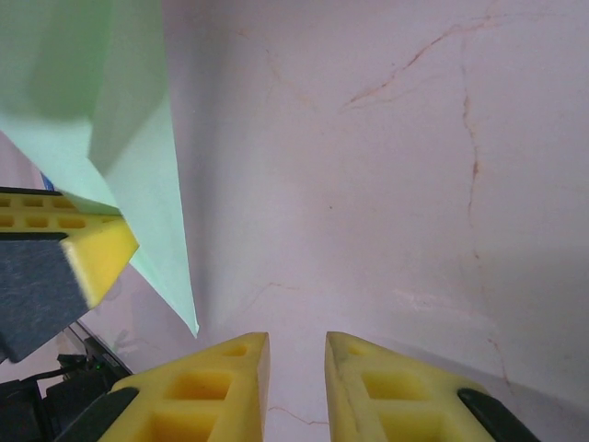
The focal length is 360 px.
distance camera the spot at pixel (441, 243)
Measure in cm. approximately 10.3 cm
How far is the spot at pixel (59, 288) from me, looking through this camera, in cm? approximately 13.8 cm
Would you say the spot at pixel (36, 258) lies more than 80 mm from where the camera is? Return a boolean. true
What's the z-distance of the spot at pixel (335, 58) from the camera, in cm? approximately 11.7 cm
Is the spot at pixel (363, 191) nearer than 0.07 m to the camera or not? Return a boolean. false
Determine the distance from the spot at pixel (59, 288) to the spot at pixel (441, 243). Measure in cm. approximately 13.8 cm
